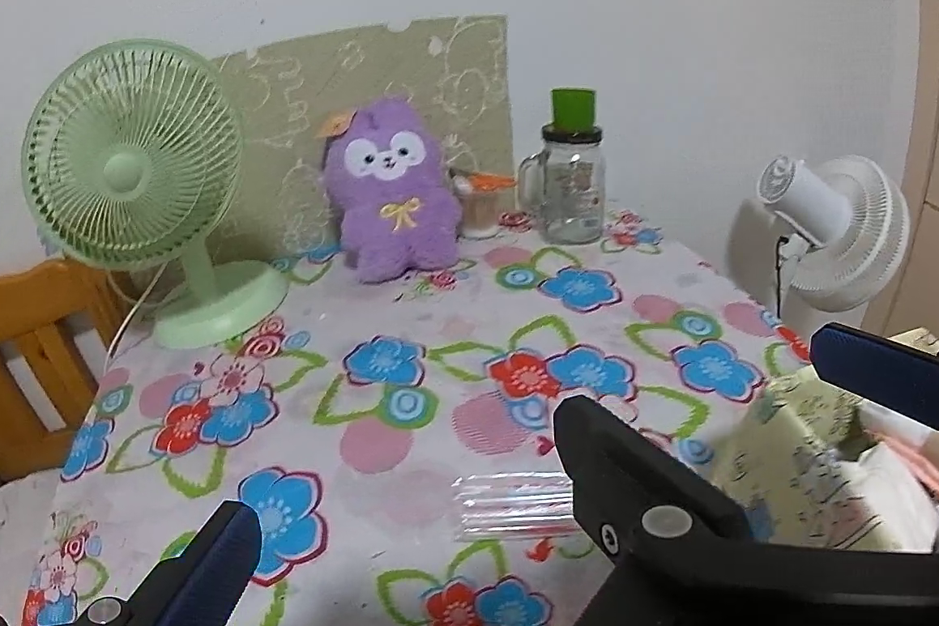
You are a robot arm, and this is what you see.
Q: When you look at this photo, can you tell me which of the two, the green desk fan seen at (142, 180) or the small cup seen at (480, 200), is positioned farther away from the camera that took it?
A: That would be the small cup.
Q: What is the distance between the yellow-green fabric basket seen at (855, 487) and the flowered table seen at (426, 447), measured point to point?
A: I'd say 27.0 cm.
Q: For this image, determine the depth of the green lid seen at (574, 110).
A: Roughly 49.5 cm from the viewpoint.
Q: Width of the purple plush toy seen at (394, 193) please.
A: Something like 13.6 cm.
